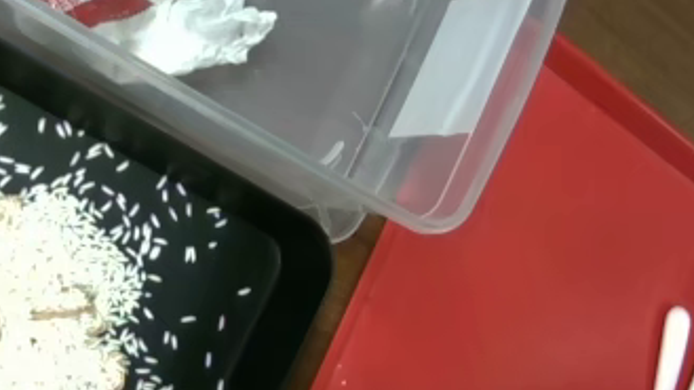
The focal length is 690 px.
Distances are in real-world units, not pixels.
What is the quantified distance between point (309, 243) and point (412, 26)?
137mm

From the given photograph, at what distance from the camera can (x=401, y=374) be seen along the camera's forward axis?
37.4 centimetres

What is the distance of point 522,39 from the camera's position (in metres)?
0.294

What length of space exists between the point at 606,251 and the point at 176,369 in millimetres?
278

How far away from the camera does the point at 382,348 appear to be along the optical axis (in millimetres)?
369

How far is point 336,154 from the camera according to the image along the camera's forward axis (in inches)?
13.96

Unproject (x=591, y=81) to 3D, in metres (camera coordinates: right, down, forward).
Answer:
(0.148, -0.069, 0.432)

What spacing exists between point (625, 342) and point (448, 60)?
0.765 ft

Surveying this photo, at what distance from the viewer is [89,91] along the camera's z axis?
280 mm

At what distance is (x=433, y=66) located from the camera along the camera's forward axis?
1.147 feet

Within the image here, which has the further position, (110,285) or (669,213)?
(669,213)

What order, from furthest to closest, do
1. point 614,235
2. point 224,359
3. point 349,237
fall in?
point 614,235
point 349,237
point 224,359

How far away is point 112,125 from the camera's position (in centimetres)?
29.7

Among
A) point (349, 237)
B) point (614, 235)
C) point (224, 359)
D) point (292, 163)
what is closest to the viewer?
point (292, 163)

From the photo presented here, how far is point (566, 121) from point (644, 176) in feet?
0.241

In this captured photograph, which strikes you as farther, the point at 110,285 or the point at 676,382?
the point at 676,382

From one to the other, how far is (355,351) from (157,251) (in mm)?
118

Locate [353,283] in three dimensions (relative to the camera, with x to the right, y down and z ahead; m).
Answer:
(0.003, 0.047, 0.362)

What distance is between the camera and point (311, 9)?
0.354m

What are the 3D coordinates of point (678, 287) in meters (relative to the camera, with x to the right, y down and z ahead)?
(0.220, 0.063, 0.471)

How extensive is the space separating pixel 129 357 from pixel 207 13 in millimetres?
159

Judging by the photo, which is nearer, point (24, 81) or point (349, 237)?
point (24, 81)

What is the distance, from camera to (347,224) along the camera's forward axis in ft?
1.152
